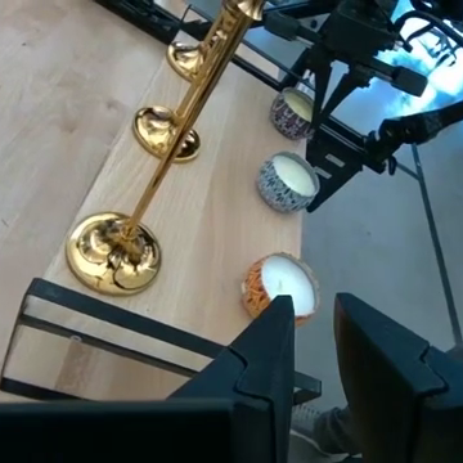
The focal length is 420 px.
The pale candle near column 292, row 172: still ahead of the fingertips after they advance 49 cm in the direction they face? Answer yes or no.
No.

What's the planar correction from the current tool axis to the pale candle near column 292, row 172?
1.0 cm to the right; 3.0 cm down.

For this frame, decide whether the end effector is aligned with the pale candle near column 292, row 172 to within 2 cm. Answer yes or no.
No.

